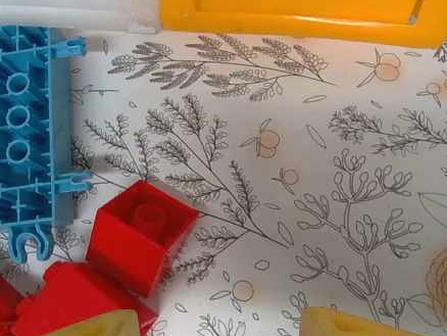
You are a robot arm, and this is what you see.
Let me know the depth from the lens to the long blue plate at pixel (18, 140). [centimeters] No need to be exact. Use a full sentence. The long blue plate at pixel (18, 140) lies at roughly 17 cm from the camera.
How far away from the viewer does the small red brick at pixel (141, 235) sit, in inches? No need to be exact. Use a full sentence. The distance between the lens and the small red brick at pixel (141, 235) is 6 in.
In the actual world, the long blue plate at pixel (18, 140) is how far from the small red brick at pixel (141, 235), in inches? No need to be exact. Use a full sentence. distance from the long blue plate at pixel (18, 140) to the small red brick at pixel (141, 235) is roughly 3 in
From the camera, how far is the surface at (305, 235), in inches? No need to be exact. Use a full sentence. From where the picture was taken, the surface at (305, 235) is about 7 in away.
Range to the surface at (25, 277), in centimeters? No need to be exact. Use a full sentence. From the viewpoint of this photo, the surface at (25, 277) is 18 cm away.
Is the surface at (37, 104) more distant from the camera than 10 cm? yes
